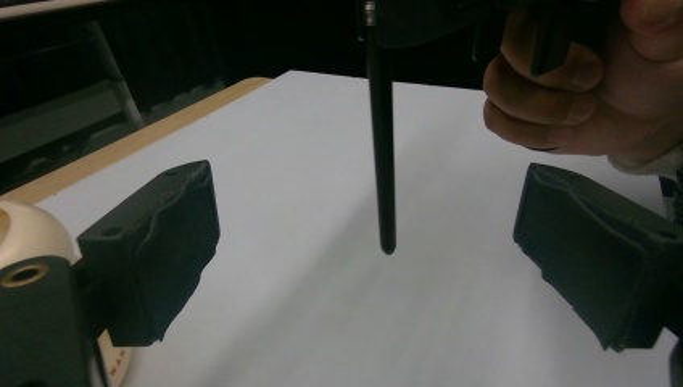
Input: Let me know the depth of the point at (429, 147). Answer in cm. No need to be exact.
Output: 37 centimetres
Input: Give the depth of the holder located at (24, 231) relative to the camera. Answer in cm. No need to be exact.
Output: 15 centimetres
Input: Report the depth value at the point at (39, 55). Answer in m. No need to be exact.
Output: 1.40 metres
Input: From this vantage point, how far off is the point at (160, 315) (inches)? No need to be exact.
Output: 3 inches
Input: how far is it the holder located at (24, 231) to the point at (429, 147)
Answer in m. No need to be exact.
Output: 0.33 metres
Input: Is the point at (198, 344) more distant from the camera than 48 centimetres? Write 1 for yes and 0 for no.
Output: 0
